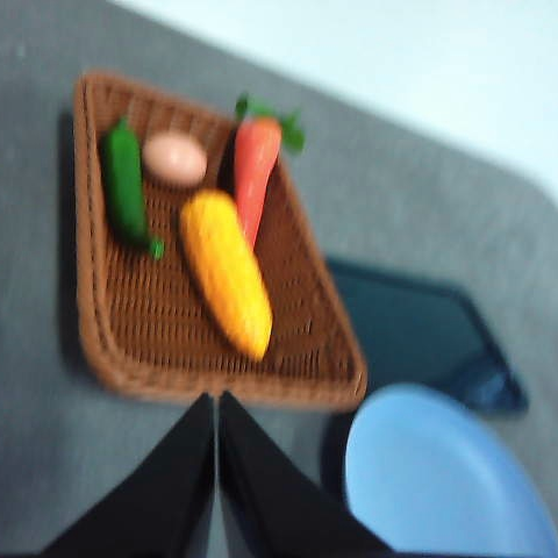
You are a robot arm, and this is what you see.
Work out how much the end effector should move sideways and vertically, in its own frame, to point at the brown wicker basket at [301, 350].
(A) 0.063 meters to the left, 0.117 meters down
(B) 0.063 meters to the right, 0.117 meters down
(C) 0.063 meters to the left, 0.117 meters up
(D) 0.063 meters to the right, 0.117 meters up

B

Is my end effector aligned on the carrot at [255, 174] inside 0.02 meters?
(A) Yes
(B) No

B

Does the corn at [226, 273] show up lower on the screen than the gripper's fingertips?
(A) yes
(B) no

B

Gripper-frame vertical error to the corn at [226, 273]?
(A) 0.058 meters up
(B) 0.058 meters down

B

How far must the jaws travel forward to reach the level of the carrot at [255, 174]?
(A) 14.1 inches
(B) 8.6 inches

A

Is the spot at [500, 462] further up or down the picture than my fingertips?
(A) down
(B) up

A

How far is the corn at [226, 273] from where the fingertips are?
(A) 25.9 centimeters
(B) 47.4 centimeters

A

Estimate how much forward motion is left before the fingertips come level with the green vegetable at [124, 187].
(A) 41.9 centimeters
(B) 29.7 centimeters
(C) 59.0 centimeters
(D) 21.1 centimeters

B

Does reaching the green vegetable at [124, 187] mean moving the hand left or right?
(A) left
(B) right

A

